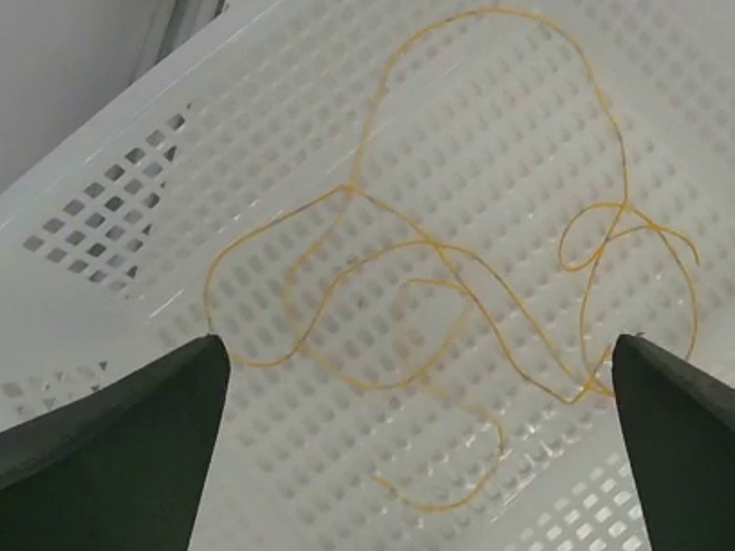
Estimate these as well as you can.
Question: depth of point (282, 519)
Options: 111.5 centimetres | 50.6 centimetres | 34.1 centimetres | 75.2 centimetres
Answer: 34.1 centimetres

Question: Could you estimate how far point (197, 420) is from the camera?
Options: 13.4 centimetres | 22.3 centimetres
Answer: 13.4 centimetres

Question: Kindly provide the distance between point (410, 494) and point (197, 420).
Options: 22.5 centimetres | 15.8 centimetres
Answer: 22.5 centimetres

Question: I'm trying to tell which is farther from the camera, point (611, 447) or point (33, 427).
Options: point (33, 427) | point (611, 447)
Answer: point (611, 447)

